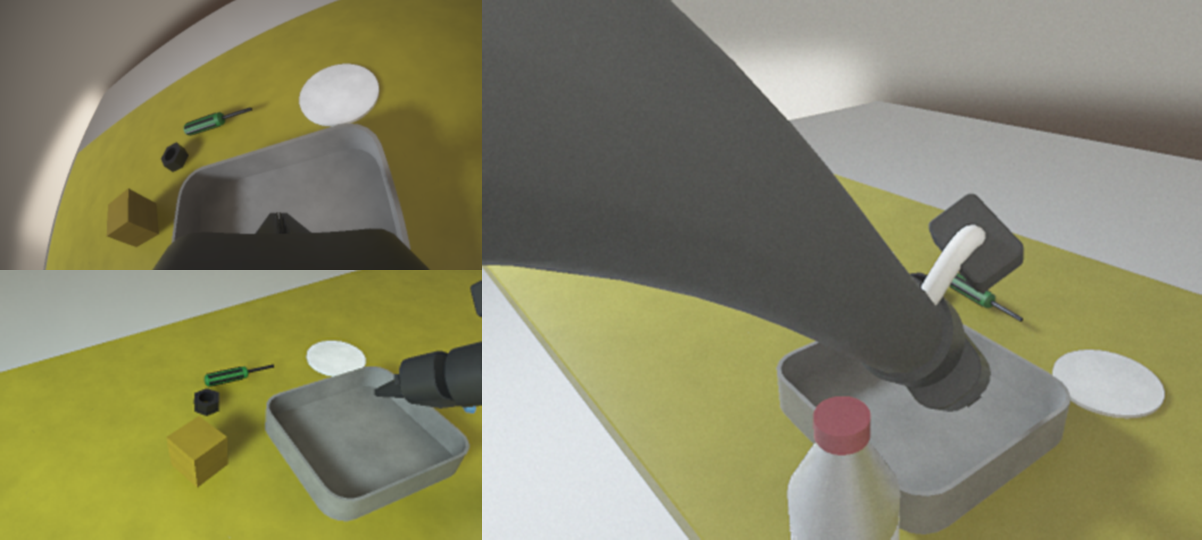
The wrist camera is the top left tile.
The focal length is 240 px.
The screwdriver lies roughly 22.9 centimetres from the fingertips.
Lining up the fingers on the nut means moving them 13.9 centimetres left and 0.0 centimetres up.
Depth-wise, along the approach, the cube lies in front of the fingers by 10.6 centimetres.
